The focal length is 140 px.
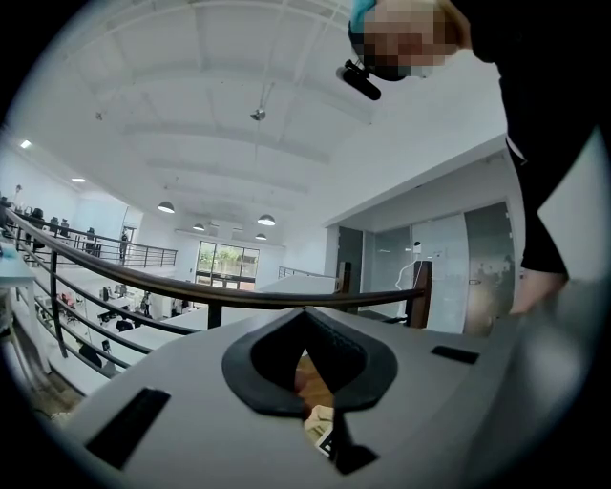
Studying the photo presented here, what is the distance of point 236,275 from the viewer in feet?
19.540

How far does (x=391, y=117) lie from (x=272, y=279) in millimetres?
6485

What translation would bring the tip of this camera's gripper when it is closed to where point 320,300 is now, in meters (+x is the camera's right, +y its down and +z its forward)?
(0.077, 0.260, 0.609)

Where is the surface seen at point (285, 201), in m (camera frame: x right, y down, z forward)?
(-0.677, -1.476, 5.245)

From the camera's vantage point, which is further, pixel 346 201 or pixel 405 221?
pixel 405 221

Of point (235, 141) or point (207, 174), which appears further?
point (207, 174)

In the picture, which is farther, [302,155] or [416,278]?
[302,155]

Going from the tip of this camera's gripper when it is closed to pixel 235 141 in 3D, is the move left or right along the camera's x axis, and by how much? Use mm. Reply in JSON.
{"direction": "left", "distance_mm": 1577}

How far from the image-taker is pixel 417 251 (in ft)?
3.709

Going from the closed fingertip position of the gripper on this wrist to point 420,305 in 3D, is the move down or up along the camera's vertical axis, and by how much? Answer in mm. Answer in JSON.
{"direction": "down", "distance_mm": 545}

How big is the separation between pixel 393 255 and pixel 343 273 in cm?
209.1

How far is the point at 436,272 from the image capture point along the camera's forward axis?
2348 mm

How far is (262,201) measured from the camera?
528.8 cm

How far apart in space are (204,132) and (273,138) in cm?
157.3

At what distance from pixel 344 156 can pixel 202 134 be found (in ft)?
10.248

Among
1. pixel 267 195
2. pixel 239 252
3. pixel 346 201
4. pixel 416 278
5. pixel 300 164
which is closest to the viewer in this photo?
pixel 416 278

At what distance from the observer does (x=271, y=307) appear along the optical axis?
2.081 feet

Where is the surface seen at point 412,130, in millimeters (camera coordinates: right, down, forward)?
(1284, -1303, 1206)

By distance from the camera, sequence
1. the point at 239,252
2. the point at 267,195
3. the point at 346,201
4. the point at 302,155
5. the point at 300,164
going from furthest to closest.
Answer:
the point at 239,252 > the point at 267,195 > the point at 300,164 > the point at 302,155 > the point at 346,201

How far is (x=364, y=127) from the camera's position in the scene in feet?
6.814

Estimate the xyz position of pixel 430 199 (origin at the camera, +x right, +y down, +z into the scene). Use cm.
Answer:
(280.5, -92.4, 254.4)

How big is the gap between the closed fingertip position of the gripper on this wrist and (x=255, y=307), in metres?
0.608

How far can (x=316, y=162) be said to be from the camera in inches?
133.02

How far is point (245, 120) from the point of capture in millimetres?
2260

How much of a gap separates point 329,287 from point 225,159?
404.6cm

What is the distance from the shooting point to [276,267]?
6380 millimetres

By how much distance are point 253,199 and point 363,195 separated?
425.2 centimetres
